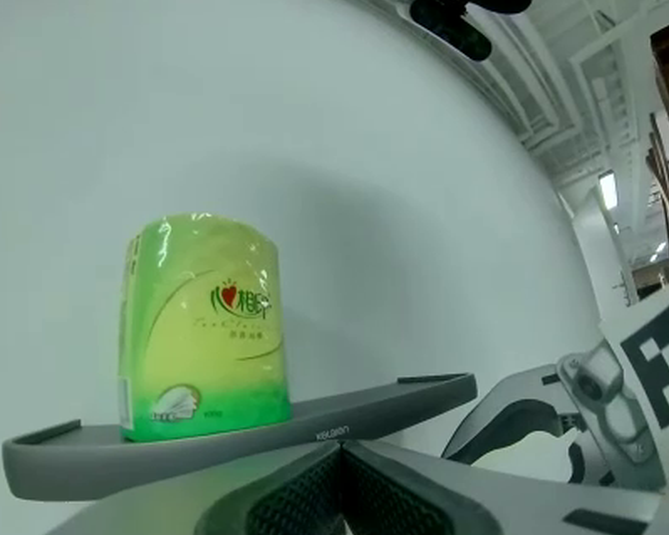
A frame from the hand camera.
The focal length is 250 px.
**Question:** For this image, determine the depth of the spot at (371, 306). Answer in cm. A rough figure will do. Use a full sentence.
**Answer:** From where the picture was taken, the spot at (371, 306) is about 27 centimetres away.

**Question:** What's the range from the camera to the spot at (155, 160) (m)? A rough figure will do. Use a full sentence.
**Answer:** In this image, the depth of the spot at (155, 160) is roughly 0.21 metres.

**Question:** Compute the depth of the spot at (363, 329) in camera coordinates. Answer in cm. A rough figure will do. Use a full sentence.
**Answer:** The spot at (363, 329) appears at a camera distance of 25 centimetres.

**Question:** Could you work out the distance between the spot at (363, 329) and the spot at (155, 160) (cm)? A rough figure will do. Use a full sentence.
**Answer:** The vector from the spot at (363, 329) to the spot at (155, 160) has a length of 26 centimetres.

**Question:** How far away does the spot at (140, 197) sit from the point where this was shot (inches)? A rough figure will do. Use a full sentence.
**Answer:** The camera is separated from the spot at (140, 197) by 7 inches.

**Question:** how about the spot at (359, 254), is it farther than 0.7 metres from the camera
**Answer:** no

